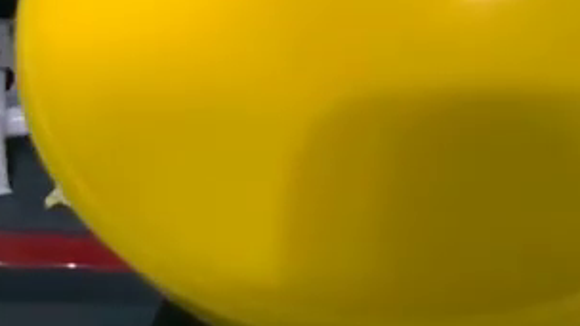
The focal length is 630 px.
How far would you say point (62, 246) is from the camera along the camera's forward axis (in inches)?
27.45

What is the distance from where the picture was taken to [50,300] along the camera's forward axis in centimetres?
106.0

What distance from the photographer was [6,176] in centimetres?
70.9

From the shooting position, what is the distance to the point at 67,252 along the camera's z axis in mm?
702

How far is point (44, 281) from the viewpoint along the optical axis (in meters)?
1.07

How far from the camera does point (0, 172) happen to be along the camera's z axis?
704 mm

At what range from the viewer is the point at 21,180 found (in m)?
0.71
